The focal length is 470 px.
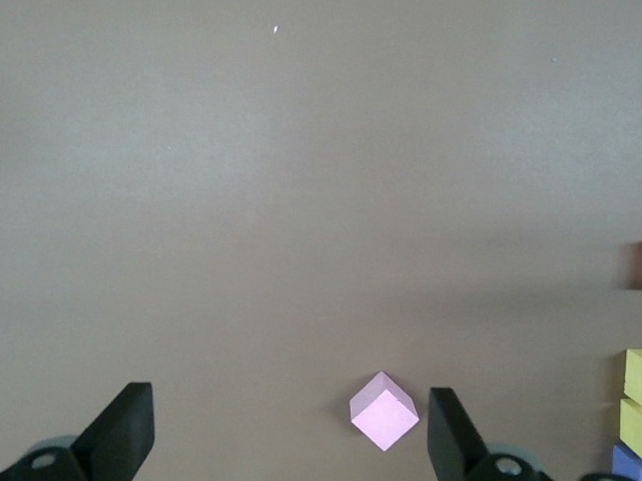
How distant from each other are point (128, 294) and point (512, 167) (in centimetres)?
54.6

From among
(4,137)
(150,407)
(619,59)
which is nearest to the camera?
(150,407)

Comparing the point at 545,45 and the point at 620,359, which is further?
the point at 620,359

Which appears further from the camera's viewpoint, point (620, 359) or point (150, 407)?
point (620, 359)

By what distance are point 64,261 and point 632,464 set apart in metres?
0.813

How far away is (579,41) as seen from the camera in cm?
58.8

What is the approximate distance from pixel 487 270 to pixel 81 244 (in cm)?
55.5

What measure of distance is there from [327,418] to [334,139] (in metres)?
0.387

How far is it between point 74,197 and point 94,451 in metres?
0.601

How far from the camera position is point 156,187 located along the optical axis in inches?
24.78

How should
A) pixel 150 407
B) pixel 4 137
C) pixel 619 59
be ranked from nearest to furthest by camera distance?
pixel 150 407, pixel 619 59, pixel 4 137

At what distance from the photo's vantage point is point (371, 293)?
638 millimetres

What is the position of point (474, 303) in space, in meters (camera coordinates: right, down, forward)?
(0.208, 0.086, 0.635)

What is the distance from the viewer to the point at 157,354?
0.659 meters

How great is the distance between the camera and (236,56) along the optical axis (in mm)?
604

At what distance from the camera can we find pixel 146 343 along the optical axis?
65.8 cm

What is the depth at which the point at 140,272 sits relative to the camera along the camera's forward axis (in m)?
0.645

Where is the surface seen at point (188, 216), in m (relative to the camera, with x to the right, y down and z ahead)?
(-0.180, -0.032, 0.633)

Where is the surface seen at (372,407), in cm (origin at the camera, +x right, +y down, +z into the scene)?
(6.6, 21.3, 59.8)

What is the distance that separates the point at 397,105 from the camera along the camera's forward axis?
0.606 m

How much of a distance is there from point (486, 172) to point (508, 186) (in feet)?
0.114

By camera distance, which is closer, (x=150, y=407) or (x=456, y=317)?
(x=150, y=407)

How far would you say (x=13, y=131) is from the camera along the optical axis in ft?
2.053
